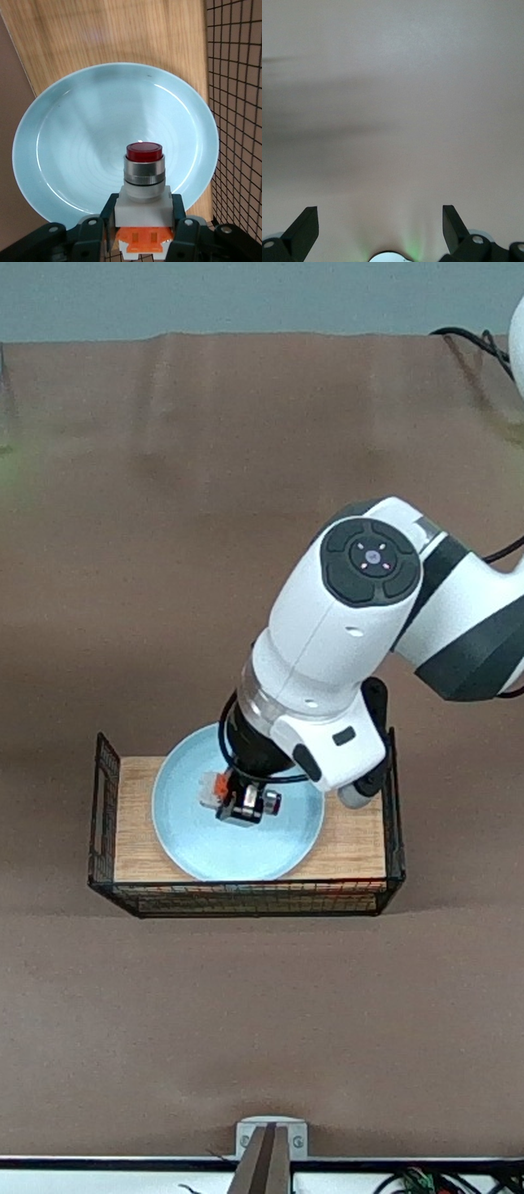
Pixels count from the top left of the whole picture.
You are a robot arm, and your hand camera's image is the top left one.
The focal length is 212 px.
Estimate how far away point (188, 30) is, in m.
0.179
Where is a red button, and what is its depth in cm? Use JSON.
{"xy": [144, 169], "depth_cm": 12.7}
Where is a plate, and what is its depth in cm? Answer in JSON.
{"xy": [76, 142], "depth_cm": 19.6}
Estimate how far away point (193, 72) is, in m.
0.195
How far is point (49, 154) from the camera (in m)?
0.192
